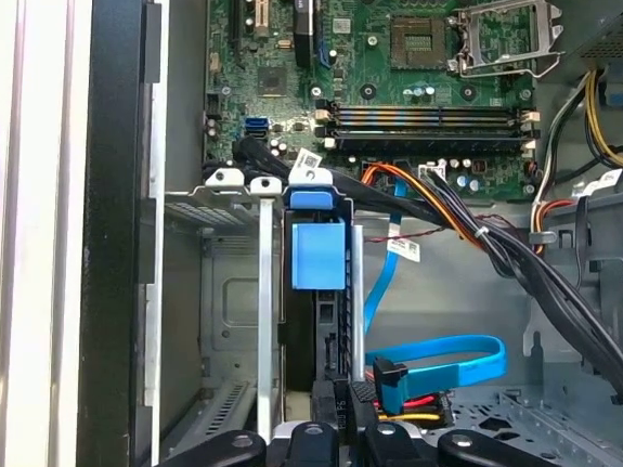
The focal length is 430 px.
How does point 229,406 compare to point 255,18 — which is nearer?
point 229,406

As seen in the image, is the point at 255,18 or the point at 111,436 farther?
the point at 255,18

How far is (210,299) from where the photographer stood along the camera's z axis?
0.32 metres

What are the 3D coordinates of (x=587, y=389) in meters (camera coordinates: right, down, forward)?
(0.173, 0.098, 0.263)

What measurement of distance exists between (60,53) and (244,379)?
0.29m

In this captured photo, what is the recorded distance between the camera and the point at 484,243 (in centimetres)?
25.4

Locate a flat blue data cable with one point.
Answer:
(474, 372)

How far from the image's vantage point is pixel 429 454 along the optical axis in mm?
108

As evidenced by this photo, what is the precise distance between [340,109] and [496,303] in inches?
7.43

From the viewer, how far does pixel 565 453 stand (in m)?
0.22

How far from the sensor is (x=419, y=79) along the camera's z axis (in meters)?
0.32

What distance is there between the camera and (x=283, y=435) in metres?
0.12

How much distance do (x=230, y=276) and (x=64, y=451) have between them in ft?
0.59

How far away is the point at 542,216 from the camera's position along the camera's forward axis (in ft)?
0.97

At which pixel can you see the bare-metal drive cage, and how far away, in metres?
(262, 296), 0.173 metres

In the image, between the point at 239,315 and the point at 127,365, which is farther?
the point at 239,315

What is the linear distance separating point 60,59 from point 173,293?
230mm

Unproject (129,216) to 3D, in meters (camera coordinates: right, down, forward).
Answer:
(-0.065, -0.006, 0.154)

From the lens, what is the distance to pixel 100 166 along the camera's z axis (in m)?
0.15
